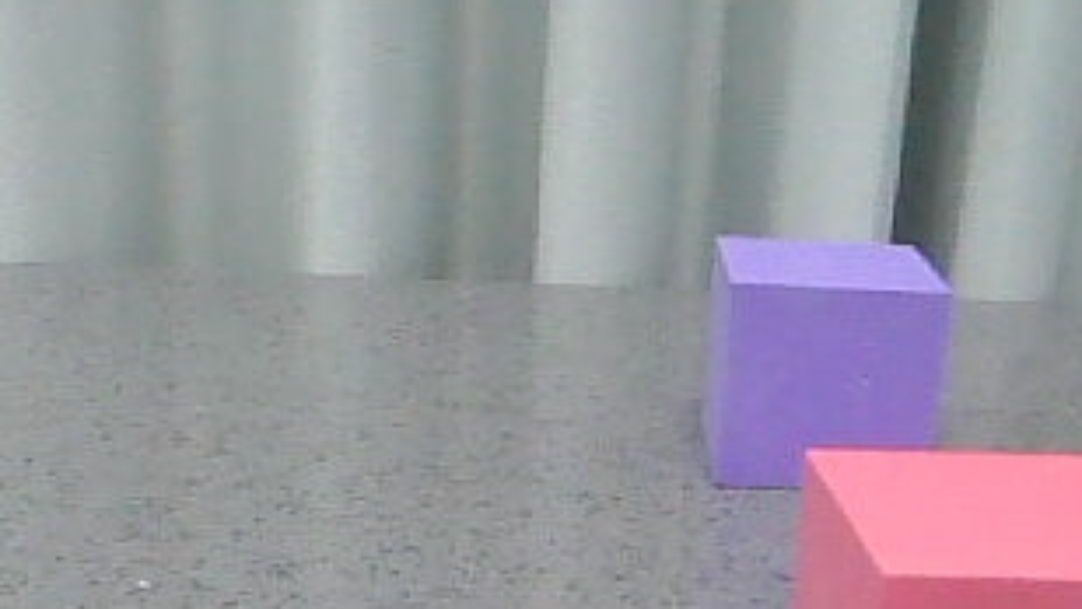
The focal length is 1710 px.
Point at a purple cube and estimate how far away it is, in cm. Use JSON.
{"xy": [831, 330], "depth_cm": 47.3}
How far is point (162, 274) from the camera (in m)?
0.696
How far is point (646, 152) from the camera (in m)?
0.709
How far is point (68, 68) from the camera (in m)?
0.693
